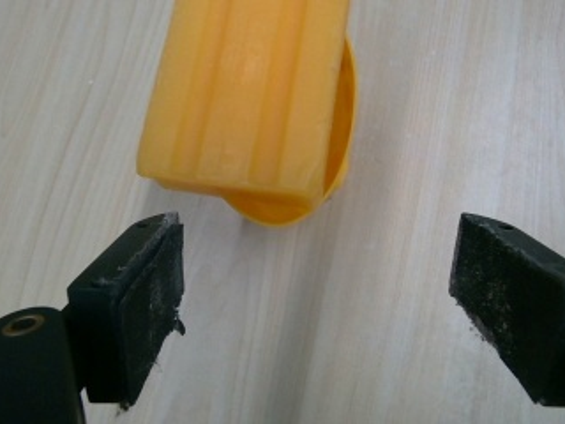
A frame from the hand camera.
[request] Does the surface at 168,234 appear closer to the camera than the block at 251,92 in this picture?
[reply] Yes.
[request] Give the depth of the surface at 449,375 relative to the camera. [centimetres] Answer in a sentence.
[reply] In camera coordinates, the surface at 449,375 has a depth of 19.2 centimetres.
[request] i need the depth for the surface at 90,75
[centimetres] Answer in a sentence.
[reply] Seen from the camera, the surface at 90,75 lies at a depth of 25.7 centimetres.
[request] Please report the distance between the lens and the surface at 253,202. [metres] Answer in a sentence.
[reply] The surface at 253,202 has a depth from the camera of 0.158 metres.
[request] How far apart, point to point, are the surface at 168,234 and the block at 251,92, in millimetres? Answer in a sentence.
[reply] Taking depth into account, the surface at 168,234 and the block at 251,92 are 76 millimetres apart.
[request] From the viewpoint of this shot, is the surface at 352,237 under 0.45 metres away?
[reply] Yes.
